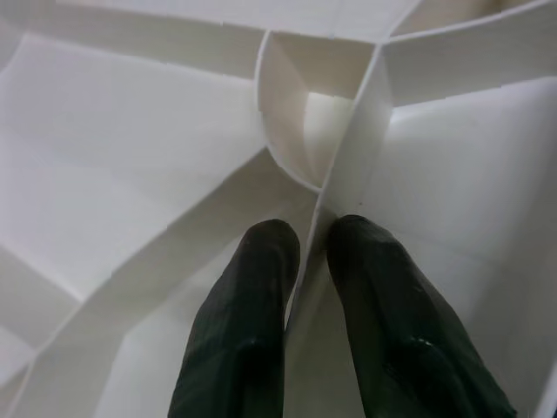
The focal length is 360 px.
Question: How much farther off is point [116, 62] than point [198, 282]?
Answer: About 3.4 centimetres.

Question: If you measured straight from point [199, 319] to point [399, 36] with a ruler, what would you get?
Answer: About 7.9 centimetres.

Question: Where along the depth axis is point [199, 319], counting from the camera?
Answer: About 6.6 centimetres.

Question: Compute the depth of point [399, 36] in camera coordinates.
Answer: About 8.6 centimetres.

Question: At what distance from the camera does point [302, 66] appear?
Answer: About 11.3 centimetres.

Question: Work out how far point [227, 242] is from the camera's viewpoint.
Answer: About 12.2 centimetres.

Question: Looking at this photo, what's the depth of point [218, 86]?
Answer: About 14.3 centimetres.

